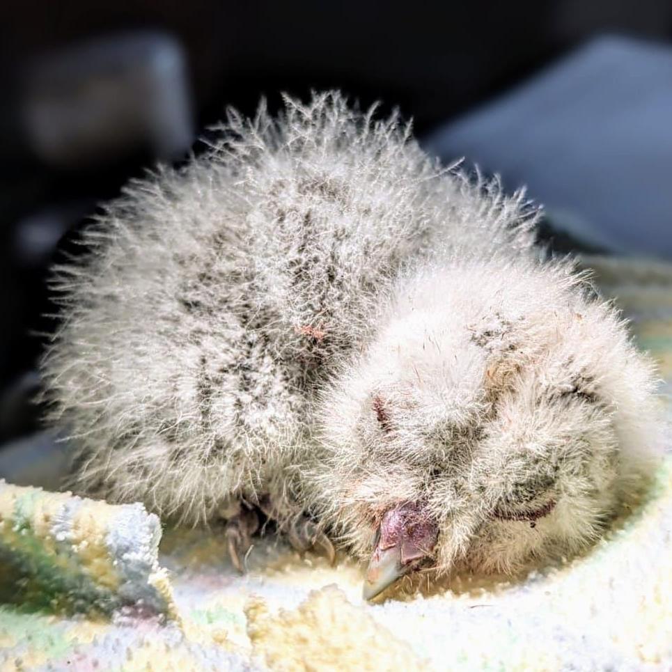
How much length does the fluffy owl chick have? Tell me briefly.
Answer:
Roughly 11.0 centimetres at its longest.
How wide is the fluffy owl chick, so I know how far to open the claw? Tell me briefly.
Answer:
I'd say 7.6 centimetres.
